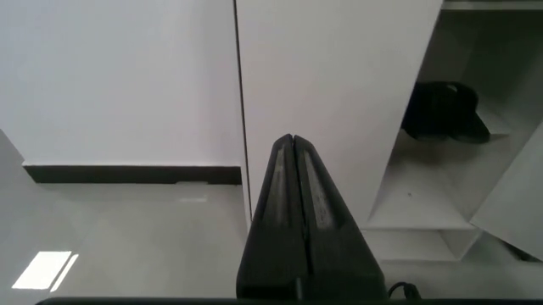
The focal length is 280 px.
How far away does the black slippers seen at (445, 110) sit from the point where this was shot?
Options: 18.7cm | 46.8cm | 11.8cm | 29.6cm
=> 46.8cm
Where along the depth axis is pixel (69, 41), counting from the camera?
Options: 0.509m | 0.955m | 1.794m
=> 0.509m
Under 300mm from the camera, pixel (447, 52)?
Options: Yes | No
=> No
